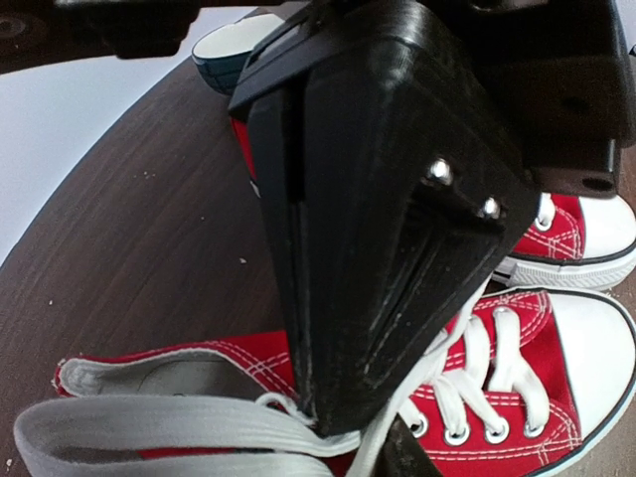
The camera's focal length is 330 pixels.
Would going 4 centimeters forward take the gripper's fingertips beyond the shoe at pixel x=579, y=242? no
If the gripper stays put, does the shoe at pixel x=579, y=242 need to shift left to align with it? yes
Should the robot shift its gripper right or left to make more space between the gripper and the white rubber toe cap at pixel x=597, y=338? left
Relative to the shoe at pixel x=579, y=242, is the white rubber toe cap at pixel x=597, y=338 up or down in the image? down
